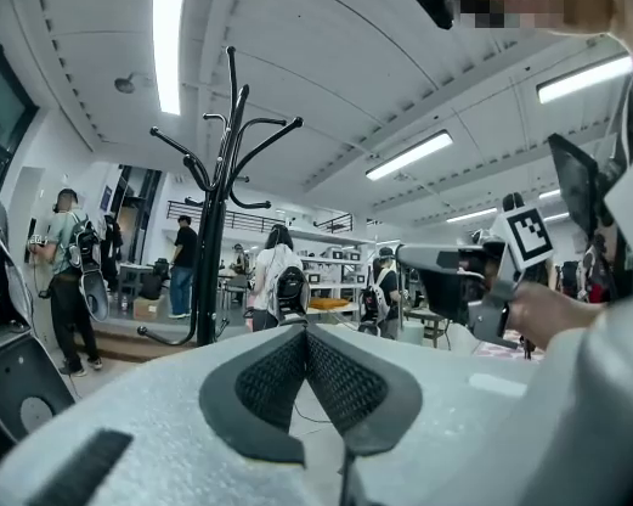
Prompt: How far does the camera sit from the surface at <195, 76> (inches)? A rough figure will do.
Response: ~39 inches

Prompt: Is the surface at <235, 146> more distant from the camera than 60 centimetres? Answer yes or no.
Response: no

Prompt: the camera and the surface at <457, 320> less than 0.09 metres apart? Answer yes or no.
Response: no

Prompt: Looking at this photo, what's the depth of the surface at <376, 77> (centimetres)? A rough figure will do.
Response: ~121 centimetres

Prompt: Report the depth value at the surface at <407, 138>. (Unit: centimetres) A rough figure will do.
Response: ~197 centimetres

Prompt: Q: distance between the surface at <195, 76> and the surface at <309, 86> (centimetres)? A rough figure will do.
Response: ~108 centimetres

